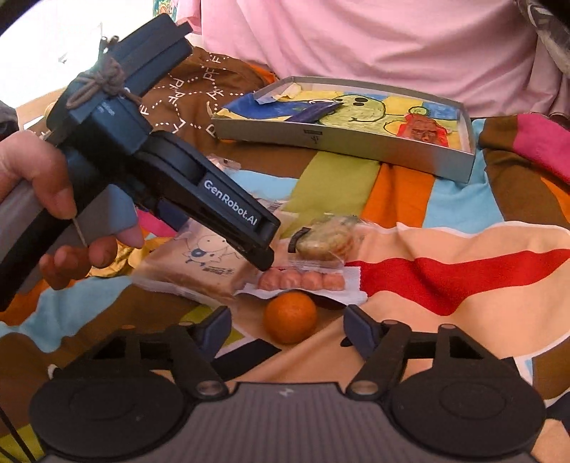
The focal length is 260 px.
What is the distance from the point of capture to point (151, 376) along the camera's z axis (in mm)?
55

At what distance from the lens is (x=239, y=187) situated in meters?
0.13

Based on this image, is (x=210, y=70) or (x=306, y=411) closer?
(x=306, y=411)

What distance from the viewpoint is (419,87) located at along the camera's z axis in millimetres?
383

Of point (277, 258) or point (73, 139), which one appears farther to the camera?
point (277, 258)

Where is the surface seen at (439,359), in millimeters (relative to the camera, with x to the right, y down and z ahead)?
(44, 33, 63)

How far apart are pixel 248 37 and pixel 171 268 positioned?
1.856 feet

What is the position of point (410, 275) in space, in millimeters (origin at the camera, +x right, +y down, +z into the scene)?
(93, 22, 186)

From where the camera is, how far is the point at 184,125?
36.4cm

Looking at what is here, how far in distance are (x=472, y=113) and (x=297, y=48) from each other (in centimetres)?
37.5

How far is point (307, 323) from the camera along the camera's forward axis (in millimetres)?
156

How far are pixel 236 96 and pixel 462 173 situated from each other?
374mm

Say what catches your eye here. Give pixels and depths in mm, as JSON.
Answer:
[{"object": "small orange fruit", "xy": [290, 316], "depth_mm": 155}]

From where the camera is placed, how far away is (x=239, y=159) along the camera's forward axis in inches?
13.13

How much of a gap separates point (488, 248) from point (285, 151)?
0.824 ft

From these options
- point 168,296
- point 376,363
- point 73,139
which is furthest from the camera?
point 168,296

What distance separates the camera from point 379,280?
0.19 metres

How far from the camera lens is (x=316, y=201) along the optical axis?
0.26 meters
